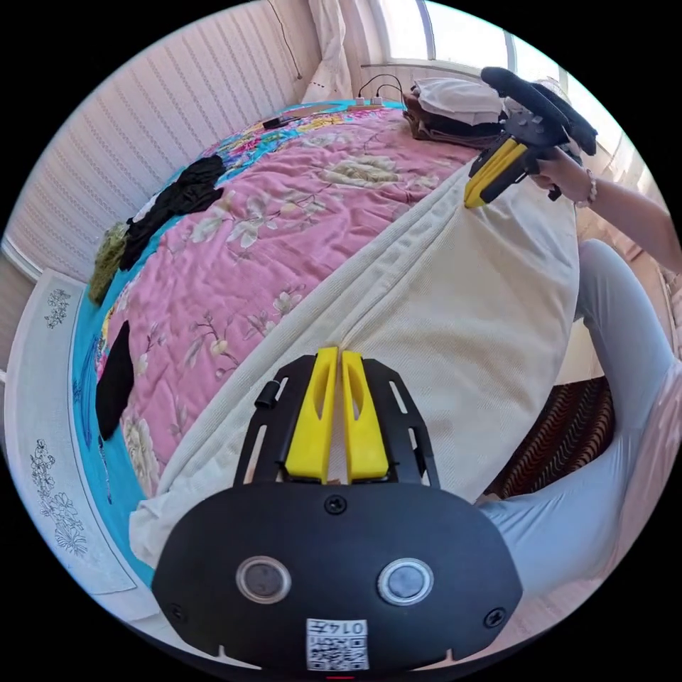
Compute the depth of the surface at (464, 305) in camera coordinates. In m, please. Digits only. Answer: 0.208
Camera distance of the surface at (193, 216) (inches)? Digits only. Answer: 15.8
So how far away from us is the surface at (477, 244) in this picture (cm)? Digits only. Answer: 23.3
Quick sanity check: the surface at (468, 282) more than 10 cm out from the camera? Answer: yes
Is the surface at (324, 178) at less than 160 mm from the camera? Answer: no
